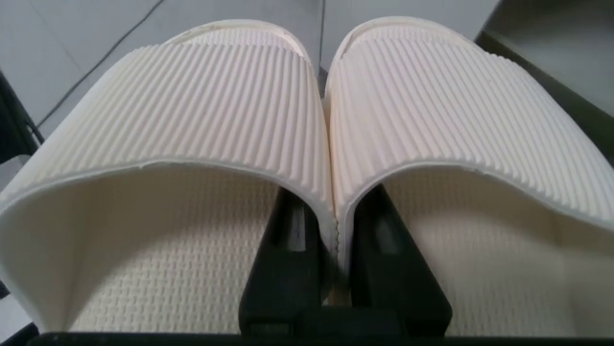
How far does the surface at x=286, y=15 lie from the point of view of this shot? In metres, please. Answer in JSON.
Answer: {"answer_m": 0.95}
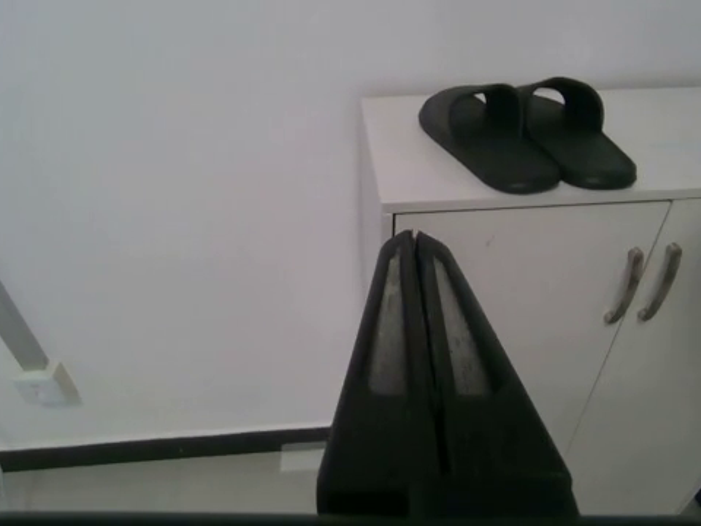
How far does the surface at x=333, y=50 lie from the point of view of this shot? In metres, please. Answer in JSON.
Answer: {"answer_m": 0.64}
